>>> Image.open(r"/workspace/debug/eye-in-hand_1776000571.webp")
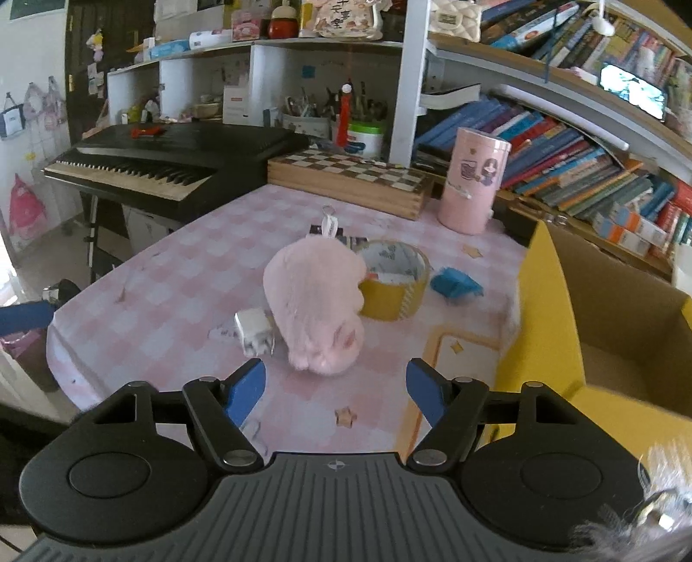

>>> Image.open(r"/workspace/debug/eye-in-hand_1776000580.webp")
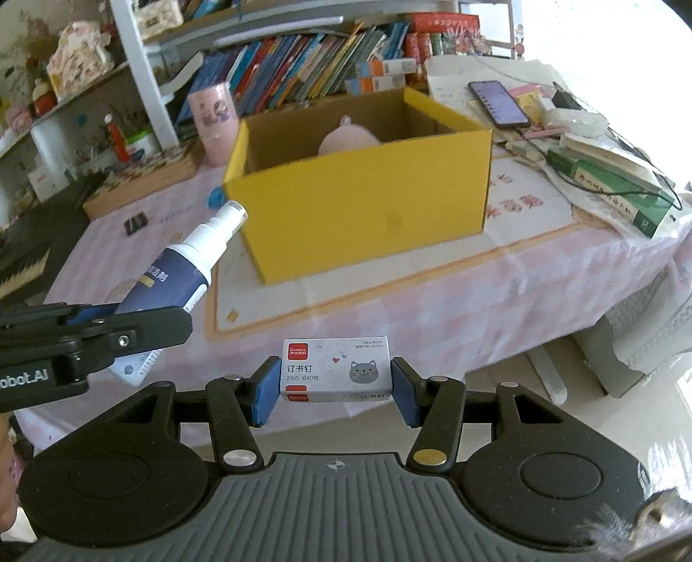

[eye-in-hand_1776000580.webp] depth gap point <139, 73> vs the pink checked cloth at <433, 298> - 22.6cm
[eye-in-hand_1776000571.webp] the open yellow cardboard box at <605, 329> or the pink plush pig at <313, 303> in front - the pink plush pig
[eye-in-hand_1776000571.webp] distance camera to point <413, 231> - 47.3cm
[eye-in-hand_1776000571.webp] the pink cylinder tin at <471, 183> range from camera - 44.1cm
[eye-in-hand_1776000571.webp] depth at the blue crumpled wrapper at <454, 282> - 33.5cm
